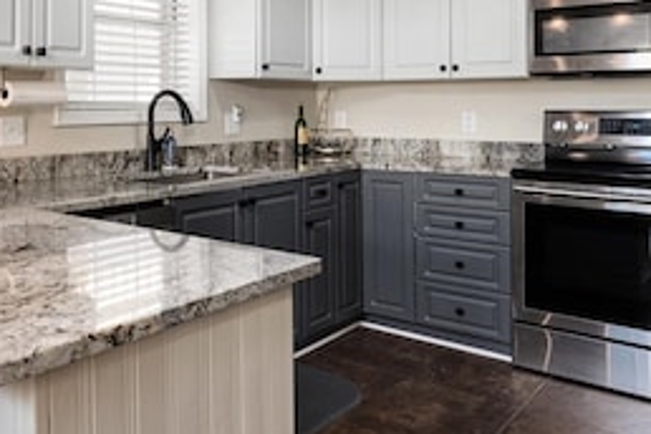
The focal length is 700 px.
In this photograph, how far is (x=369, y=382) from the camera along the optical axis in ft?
11.3

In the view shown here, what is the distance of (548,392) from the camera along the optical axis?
3.53 metres

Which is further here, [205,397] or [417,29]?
[417,29]

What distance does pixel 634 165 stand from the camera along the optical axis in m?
3.90

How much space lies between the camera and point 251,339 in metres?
1.36

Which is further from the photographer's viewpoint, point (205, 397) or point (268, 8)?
point (268, 8)

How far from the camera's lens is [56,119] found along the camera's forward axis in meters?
2.91

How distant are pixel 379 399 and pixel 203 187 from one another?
1176 mm

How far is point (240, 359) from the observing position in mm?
1342

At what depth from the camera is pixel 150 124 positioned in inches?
128

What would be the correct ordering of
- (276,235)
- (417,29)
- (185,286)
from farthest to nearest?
(417,29), (276,235), (185,286)

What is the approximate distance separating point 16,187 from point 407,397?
189 centimetres

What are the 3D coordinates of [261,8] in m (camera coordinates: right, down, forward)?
(-0.35, -1.13, 3.72)

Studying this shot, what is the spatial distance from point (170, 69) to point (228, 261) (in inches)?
99.3

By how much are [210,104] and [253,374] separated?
2.68 meters

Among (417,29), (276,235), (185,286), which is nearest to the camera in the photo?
(185,286)

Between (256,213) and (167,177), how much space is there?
435 mm

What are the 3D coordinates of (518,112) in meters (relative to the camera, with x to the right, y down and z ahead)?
(1.01, -0.61, 4.26)

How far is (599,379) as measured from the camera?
3595 millimetres

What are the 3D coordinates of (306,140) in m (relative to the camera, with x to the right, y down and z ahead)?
(-0.15, -0.50, 4.53)

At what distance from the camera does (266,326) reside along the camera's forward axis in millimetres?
1400

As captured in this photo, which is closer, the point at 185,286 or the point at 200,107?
the point at 185,286

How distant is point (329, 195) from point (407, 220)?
0.47 metres
